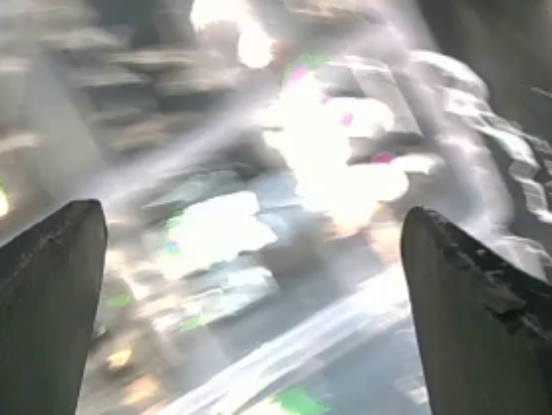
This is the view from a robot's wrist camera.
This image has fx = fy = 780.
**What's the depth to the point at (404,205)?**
around 27.1cm

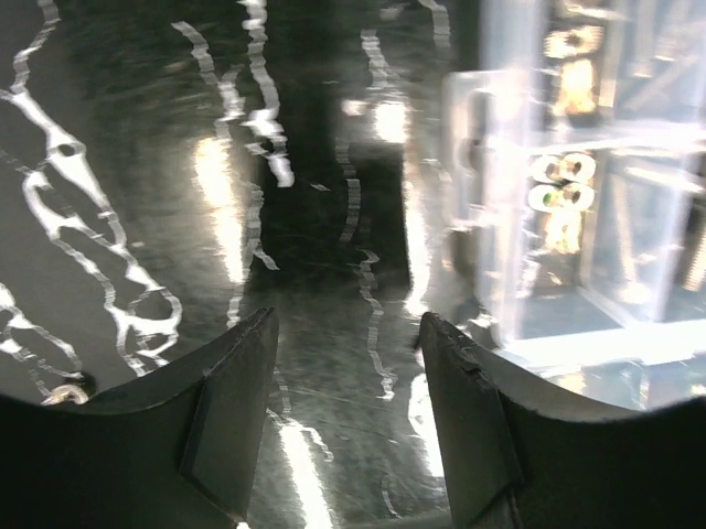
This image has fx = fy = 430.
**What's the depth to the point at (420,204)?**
around 15.8cm

